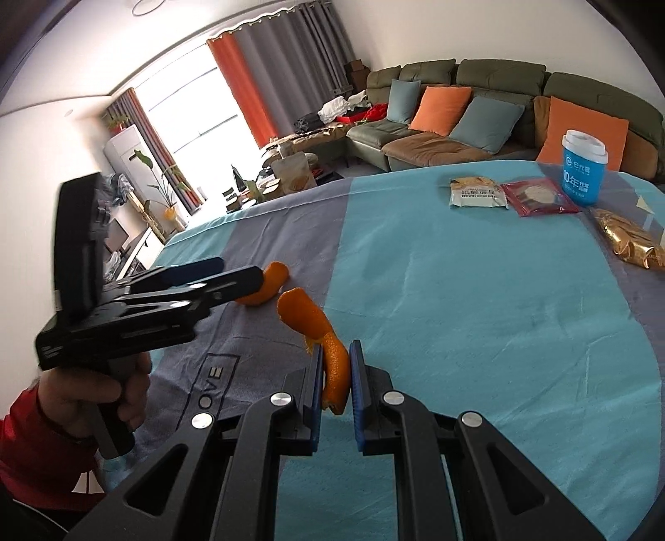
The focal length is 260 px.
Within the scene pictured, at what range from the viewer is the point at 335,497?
10.0 centimetres

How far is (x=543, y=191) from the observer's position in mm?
191

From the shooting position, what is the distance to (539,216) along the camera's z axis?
17.9 cm

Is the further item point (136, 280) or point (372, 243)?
point (372, 243)

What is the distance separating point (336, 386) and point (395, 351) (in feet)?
0.209

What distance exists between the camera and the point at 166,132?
258.1 centimetres

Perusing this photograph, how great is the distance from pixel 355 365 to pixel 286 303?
6.0 centimetres

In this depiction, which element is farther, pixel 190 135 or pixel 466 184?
pixel 190 135

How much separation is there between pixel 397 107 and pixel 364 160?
0.548 meters

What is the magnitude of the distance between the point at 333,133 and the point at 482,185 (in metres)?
2.181

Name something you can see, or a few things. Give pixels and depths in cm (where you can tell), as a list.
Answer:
- white snack packet (474, 193): 21.7 cm
- crumpled gold wrapper (628, 241)
- green sofa (502, 75)
- red packet (538, 197): 18.9 cm
- blue paper cup (584, 166)

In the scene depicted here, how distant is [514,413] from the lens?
0.098 m

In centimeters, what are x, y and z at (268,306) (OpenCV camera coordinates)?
(-5.7, 1.5, 21.6)

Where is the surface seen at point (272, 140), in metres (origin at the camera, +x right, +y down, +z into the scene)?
(-0.805, -1.908, 2.831)

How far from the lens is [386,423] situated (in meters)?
0.069

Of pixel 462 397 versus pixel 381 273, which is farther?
pixel 381 273

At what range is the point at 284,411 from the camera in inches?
2.78

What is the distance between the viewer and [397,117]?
165.9 cm
